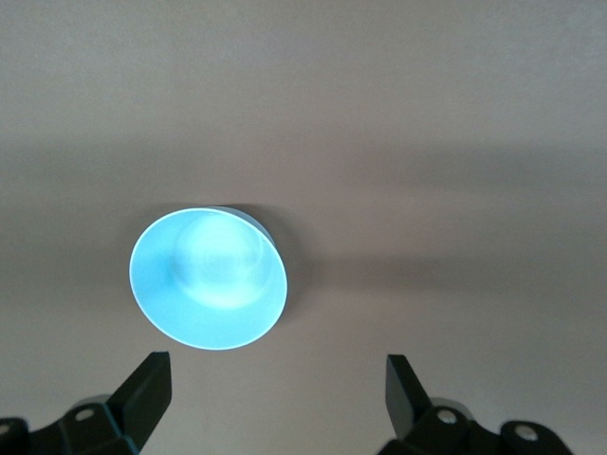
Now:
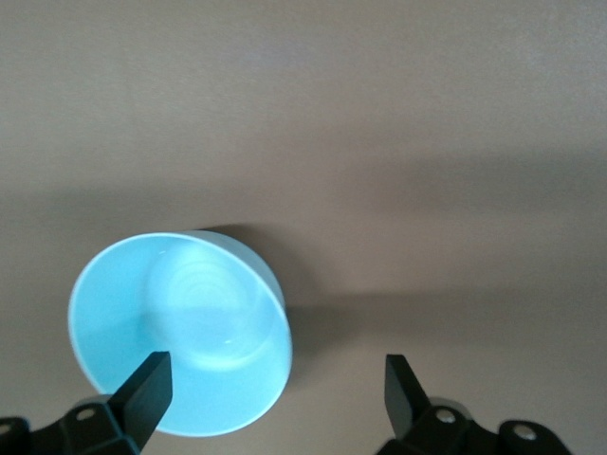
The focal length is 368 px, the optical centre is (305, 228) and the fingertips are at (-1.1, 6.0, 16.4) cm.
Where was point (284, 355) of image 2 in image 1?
[276, 300]
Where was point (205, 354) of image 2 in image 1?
[216, 296]
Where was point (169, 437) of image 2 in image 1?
[182, 348]
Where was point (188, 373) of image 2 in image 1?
[202, 310]
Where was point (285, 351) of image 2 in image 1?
[278, 297]
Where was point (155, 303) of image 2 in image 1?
[181, 258]
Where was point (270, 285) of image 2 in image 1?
[274, 249]
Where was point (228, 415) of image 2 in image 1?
[232, 338]
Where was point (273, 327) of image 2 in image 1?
[268, 279]
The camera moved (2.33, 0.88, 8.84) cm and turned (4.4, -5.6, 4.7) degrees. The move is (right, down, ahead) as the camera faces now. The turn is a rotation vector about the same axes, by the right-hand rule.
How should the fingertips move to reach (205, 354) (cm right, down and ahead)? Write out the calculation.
Match in image 1: (216, 296)
Lens distortion: small
With the camera's turn undone = (216, 296) rotated by (-4.4, 5.6, -4.7) degrees = (259, 330)
Disparity in x = 259 - 205 = 54 px
Pixels from centre = 259 - 305 = -46 px
Depth = (focal length · move right - pixels from centre · move ahead) / disparity = (368 · 2.33 - (-46) · 8.84) / 54 = (857.44 - (-406.64)) / 54 = 1264.08 / 54 = 23.4 cm
Right of the camera = (x - centre x) · depth / focal length = (205 - 305) · 23.4 / 368 = -6.4 cm
Down from the camera = (y - centre y) · depth / focal length = (354 - 228) · 23.4 / 368 = 8.0 cm
Offset = (right, down, depth) - fingertips = (-6.4, 8.0, 23.4) - (-1.1, 6.0, 16.4) = (-5.3, 2.0, 7.0) cm
Is that point where the fingertips would close? no
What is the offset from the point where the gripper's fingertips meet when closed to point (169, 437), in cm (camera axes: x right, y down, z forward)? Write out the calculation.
Match in image 1: (182, 348)
Lens distortion: small
With the camera's turn undone = (182, 348) rotated by (-4.4, 5.6, -4.7) degrees = (229, 385)
Disparity in x = 229 - 169 = 60 px
Pixels from centre = 229 - 305 = -76 px
Depth = (focal length · move right - pixels from centre · move ahead) / disparity = (368 · 2.33 - (-76) · 8.84) / 60 = (857.44 - (-671.84)) / 60 = 1529.28 / 60 = 25.5 cm
Right of the camera ≈ -9.6 cm
Down from the camera ≈ 14.6 cm
Offset = (right, down, depth) - fingertips = (-9.6, 14.6, 25.5) - (-1.1, 6.0, 16.4) = (-8.5, 8.6, 9.1) cm
Is that point where the fingertips would close? no
